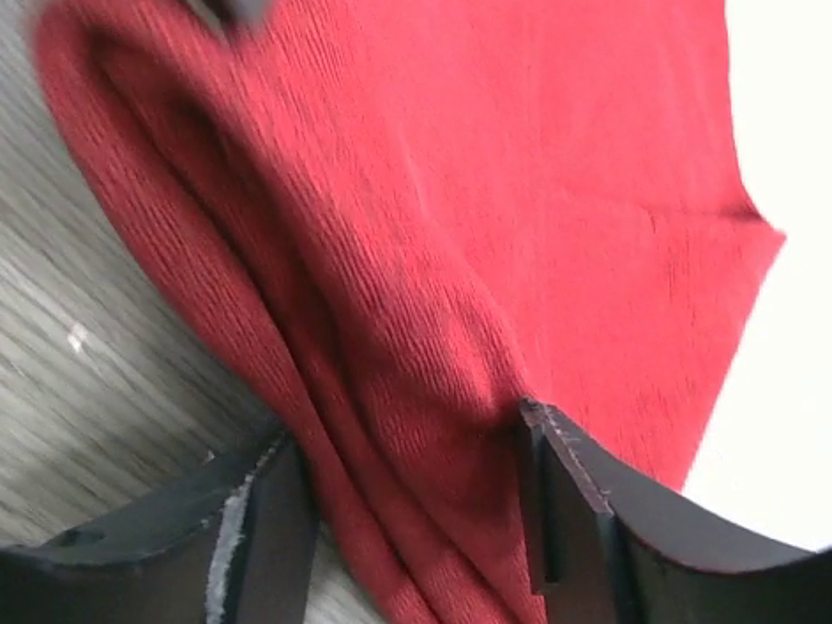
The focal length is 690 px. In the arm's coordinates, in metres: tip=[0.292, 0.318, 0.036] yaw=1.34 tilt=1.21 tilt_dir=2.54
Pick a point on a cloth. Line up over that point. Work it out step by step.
Cloth: at (447, 151)
Going straight down, the gripper lands at: (424, 423)
Offset right in the picture ≈ 0.014 m
Offset up in the picture ≈ 0.070 m
Picture right, in the arm's axes = (cos(yaw), sin(yaw)) = (cos(1.34), sin(1.34)) = (0.229, 0.973)
Picture up, in the arm's axes = (-sin(yaw), cos(yaw)) = (-0.973, 0.229)
Move = offset right × picture right + offset up × picture up = 0.014 × (0.229, 0.973) + 0.070 × (-0.973, 0.229) = (-0.065, 0.030) m
Target = tip + move = (0.292, 0.318) + (-0.065, 0.030) = (0.227, 0.348) m
Length of the move = √((-0.065)² + 0.030²) = 0.072 m
Lined up before the move (within 0.02 m)? 0.072 ≥ 0.02, so no
